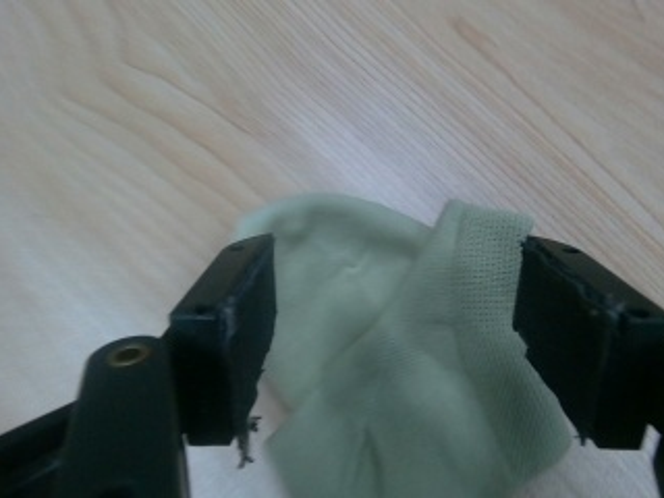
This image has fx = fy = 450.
Distance of the surface at (413, 216) from the lens? Give it in centimetres.

14.6

Depth check: is the surface at (160, 314) in front of the surface at (341, 463) from the camera's point of view?

Nope.

Of the surface at (90, 46) and the surface at (220, 231), which is a longer way from the camera?

surface at (90, 46)

At what distance from the camera does the surface at (484, 96) appear? Give it in centimetres.

16.2

